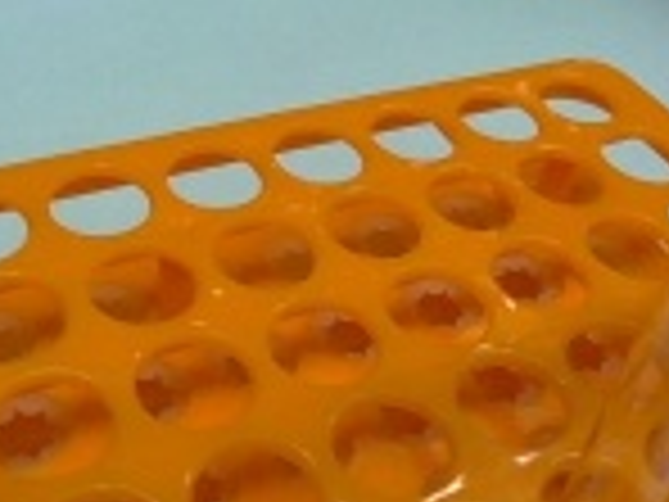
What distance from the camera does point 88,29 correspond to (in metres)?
0.314

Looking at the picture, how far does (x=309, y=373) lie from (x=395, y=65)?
180 millimetres

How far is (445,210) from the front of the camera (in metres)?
0.197

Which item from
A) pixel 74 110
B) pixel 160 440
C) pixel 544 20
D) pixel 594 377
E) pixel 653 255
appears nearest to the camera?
pixel 160 440

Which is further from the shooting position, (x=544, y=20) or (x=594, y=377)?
(x=544, y=20)

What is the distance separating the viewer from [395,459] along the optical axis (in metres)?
0.150

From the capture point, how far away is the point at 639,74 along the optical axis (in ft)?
1.108

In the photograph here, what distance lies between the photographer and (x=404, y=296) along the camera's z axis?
0.572ft

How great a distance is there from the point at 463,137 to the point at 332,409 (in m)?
0.080

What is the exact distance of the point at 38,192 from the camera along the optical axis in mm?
178

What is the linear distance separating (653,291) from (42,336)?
0.357 feet

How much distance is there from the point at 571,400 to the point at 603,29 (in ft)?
0.762

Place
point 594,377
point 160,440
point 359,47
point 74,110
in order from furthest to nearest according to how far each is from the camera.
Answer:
point 359,47, point 74,110, point 594,377, point 160,440

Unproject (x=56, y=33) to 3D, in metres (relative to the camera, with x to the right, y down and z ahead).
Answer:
(-0.088, -0.069, 0.310)

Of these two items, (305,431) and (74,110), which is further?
(74,110)

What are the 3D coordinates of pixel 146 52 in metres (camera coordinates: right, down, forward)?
(-0.059, -0.063, 0.308)

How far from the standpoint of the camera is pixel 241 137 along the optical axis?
19.8 cm

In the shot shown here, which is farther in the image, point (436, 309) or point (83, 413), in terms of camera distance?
point (436, 309)

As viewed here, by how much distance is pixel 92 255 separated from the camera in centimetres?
16.8

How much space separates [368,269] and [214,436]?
45 mm

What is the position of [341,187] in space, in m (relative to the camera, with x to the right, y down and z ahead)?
(0.001, -0.012, 0.191)

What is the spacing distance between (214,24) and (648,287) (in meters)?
0.192

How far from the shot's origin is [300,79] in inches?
12.12
